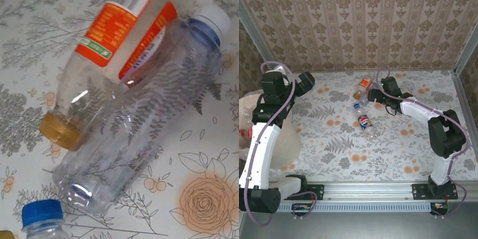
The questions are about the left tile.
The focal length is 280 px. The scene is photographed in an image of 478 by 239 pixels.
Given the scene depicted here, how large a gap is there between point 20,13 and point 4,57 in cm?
6.7

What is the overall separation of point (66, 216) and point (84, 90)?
0.112 m

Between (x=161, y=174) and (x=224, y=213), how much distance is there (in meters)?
0.057

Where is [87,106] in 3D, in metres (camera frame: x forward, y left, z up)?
(0.233, 0.026, 0.011)

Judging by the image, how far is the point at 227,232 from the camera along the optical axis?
7.31 inches

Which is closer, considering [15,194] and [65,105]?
[65,105]

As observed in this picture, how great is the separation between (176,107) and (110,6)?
0.317 ft

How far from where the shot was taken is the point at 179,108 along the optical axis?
23.3 cm

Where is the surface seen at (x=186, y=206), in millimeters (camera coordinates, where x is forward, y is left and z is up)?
(204, -51, -67)

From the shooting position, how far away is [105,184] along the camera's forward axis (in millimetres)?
234

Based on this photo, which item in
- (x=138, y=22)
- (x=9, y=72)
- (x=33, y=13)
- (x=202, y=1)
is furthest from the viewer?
(x=33, y=13)

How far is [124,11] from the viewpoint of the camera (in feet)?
0.718

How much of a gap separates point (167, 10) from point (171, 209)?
0.523ft

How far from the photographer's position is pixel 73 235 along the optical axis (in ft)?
0.774

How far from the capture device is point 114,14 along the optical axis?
0.221 m

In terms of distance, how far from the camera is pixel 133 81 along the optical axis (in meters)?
0.226

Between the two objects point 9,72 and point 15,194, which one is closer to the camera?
point 15,194

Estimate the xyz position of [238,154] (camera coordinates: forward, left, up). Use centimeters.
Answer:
(20.2, -9.1, -2.6)

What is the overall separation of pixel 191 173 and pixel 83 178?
87mm

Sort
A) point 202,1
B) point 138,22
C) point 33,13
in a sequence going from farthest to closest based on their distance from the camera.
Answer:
1. point 33,13
2. point 202,1
3. point 138,22

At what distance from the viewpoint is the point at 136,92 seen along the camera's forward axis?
22.5cm

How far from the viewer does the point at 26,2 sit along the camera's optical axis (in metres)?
0.385

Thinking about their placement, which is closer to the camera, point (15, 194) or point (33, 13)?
point (15, 194)
